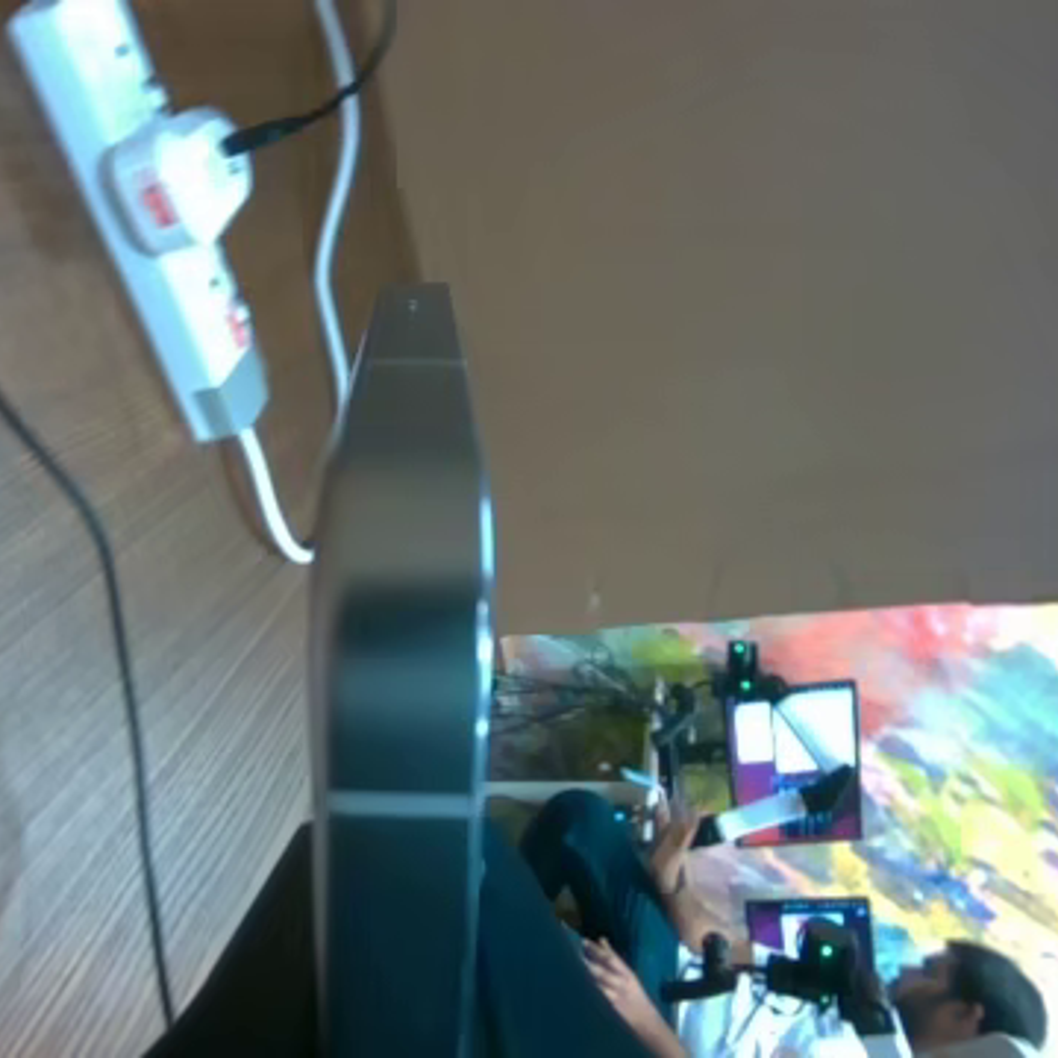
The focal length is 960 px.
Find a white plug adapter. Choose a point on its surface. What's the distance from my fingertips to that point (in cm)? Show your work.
Where the fingertips would meet: at (388, 869), depth ≈ 9.5 cm
White plug adapter: at (166, 186), depth ≈ 39.0 cm
Ahead = object depth - fingertip depth = 39.0 - 9.5 = 29.5 cm
Right of the fingertips ≈ -9.4 cm
Down from the fingertips ≈ -17.5 cm
Straight-line distance = √(ahead² + right² + down²) = √(29.5² + (-9.4)² + (-17.5)²) = 35.6 cm
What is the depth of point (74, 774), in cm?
38.3
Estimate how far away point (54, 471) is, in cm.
38.4
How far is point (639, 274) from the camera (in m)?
0.80
